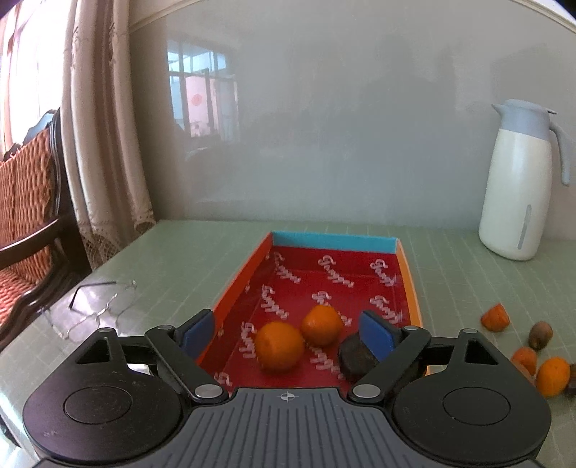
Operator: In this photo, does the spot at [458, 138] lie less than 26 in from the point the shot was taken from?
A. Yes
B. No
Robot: A. Yes
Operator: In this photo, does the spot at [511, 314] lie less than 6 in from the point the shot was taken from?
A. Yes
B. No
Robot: B. No
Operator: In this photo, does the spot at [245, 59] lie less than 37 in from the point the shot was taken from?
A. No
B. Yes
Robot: B. Yes
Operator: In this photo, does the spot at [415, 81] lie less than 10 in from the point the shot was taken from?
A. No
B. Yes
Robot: A. No
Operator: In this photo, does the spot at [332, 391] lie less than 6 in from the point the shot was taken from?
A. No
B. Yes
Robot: B. Yes
